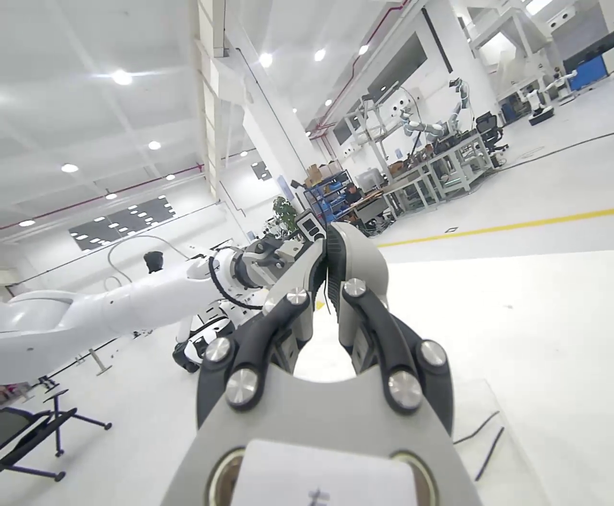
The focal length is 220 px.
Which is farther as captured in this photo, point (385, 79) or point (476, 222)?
point (385, 79)

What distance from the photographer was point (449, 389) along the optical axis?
0.061m

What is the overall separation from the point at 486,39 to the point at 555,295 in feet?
21.244

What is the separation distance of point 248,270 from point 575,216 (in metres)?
2.478

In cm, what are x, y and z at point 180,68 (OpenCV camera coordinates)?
(-237.4, -275.7, 350.8)

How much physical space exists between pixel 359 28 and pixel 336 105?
167.0 centimetres

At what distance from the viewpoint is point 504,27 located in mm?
4309

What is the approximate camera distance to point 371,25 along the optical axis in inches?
177.25

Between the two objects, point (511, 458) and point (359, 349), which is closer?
point (359, 349)

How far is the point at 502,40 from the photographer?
4.421 metres

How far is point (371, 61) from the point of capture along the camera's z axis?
523.5 centimetres

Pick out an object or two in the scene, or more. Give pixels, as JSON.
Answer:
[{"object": "zip tie", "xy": [327, 298]}]

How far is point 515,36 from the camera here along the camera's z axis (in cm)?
430.2

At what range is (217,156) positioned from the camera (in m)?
5.297

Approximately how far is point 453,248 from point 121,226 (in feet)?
23.182

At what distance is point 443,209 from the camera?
348.3 centimetres

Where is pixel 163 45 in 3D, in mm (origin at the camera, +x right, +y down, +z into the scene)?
(-2347, -2784, 3103)

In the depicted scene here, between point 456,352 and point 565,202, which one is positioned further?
point 565,202
